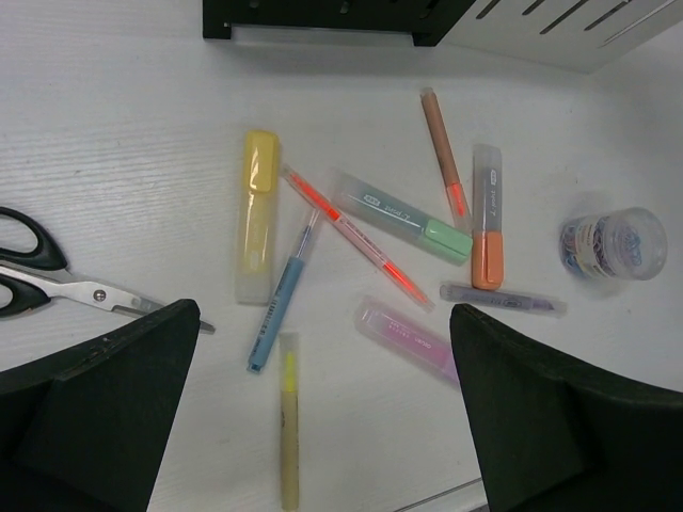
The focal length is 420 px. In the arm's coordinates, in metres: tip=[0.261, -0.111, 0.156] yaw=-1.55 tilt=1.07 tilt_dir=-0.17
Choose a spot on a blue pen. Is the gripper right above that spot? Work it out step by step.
Blue pen: pixel (281, 299)
Going straight down, the gripper lands at: (262, 317)
Offset right in the image ≈ 0.011 m
Offset up in the image ≈ 0.012 m
Image right, in the arm's axes = (cos(yaw), sin(yaw)) = (cos(-1.55), sin(-1.55)) = (0.021, -1.000)
Image up, in the arm's axes = (-sin(yaw), cos(yaw)) = (1.000, 0.021)
Move = offset right × image right + offset up × image up = 0.011 × (0.021, -1.000) + 0.012 × (1.000, 0.021) = (0.012, -0.011) m
Goal = tip + move = (0.261, -0.111) + (0.012, -0.011) = (0.273, -0.122) m
Length of the move = √(0.012² + (-0.011)²) = 0.016 m
Lined up (within 0.02 m)? 0.016 < 0.02, so yes
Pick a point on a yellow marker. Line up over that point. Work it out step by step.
Yellow marker: pixel (261, 146)
Going straight down, the gripper lands at: (262, 317)
Offset right in the image ≈ -0.007 m
Offset up in the image ≈ 0.112 m
Image right, in the arm's axes = (cos(yaw), sin(yaw)) = (cos(-1.55), sin(-1.55)) = (0.021, -1.000)
Image up, in the arm's axes = (-sin(yaw), cos(yaw)) = (1.000, 0.021)
Move = offset right × image right + offset up × image up = -0.007 × (0.021, -1.000) + 0.112 × (1.000, 0.021) = (0.112, 0.009) m
Goal = tip + move = (0.261, -0.111) + (0.112, 0.009) = (0.373, -0.102) m
Length of the move = √(0.112² + 0.009²) = 0.112 m
Already lined up (within 0.02 m)? 0.112 ≥ 0.02, so no
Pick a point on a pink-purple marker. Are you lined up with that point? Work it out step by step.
Pink-purple marker: pixel (380, 322)
Going straight down, the gripper lands at: (262, 317)
Offset right in the image ≈ 0.082 m
Offset up in the image ≈ -0.003 m
Image right, in the arm's axes = (cos(yaw), sin(yaw)) = (cos(-1.55), sin(-1.55)) = (0.021, -1.000)
Image up, in the arm's axes = (-sin(yaw), cos(yaw)) = (1.000, 0.021)
Move = offset right × image right + offset up × image up = 0.082 × (0.021, -1.000) + (-0.003) × (1.000, 0.021) = (-0.001, -0.082) m
Goal = tip + move = (0.261, -0.111) + (-0.001, -0.082) = (0.260, -0.193) m
Length of the move = √((-0.001)² + (-0.082)²) = 0.082 m
Lined up (within 0.02 m)? 0.082 ≥ 0.02, so no
